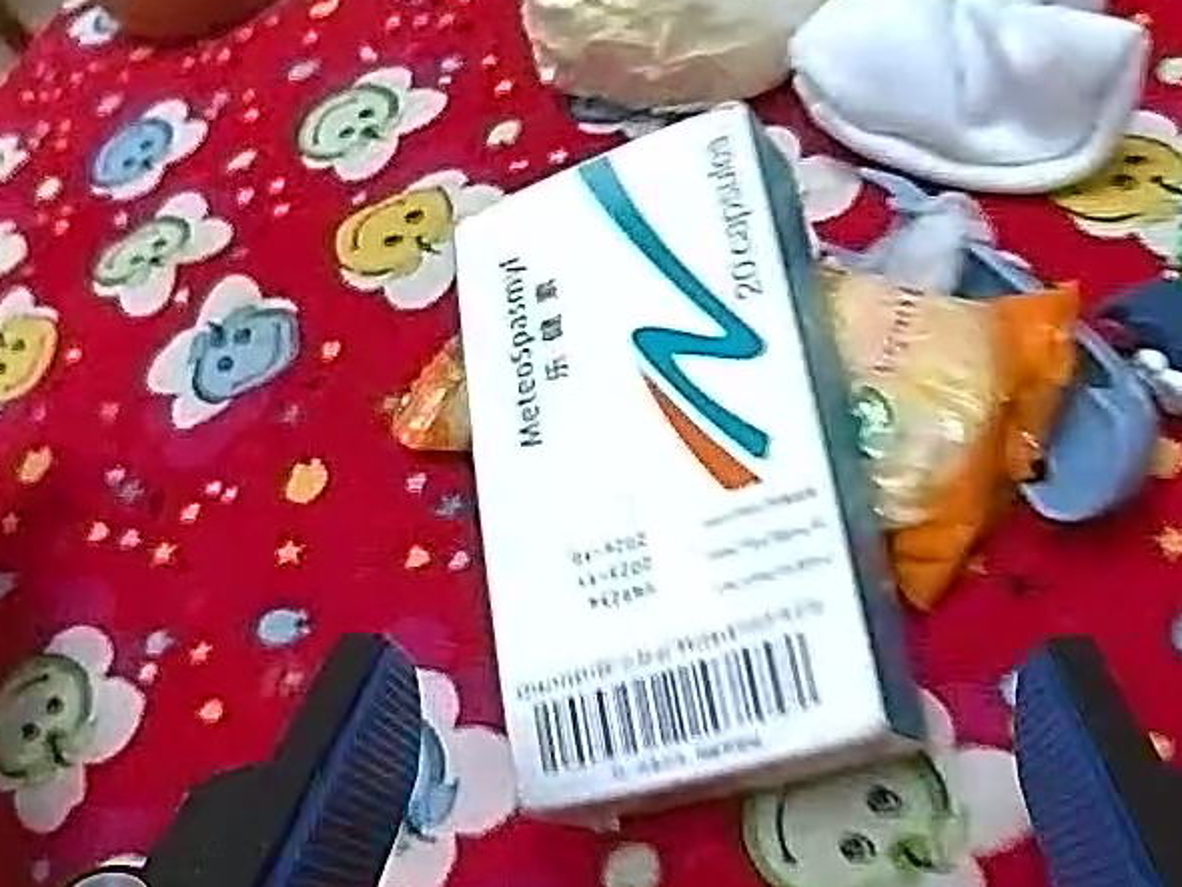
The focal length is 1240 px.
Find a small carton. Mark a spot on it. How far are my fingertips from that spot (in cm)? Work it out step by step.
Where the fingertips would meet: at (739, 677), depth: about 12.9 cm
Small carton: at (694, 615), depth: about 14.2 cm
Forward = object depth - fingertip depth = 14.2 - 12.9 = 1.3 cm
Right of the fingertips: about -0.5 cm
Down from the fingertips: about -0.4 cm
Total distance = sqrt(forward^2 + right^2 + down^2) = sqrt(1.3^2 + (-0.5)^2 + (-0.4)^2) = 1.4 cm
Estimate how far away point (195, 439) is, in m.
0.228
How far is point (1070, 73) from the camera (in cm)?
19.8
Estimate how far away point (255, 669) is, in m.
0.190
